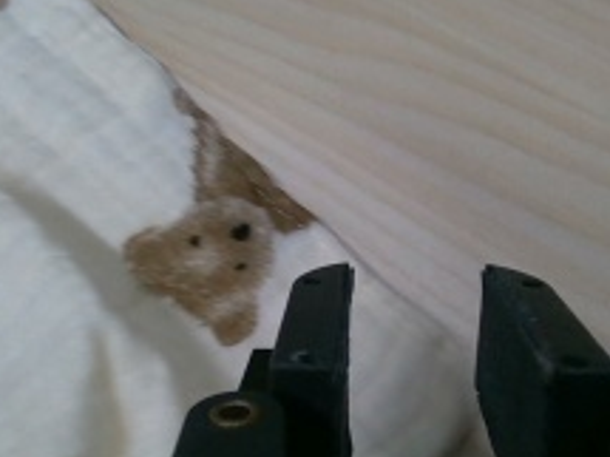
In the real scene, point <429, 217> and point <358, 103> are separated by 3.9 cm, point to point.
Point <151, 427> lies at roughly 13.0 cm from the camera.
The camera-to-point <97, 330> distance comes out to 14.3 cm.
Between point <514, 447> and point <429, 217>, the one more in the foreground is point <514, 447>.
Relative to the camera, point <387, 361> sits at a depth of 12.9 cm.
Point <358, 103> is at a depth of 16.4 cm.
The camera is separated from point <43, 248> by 15.6 cm.
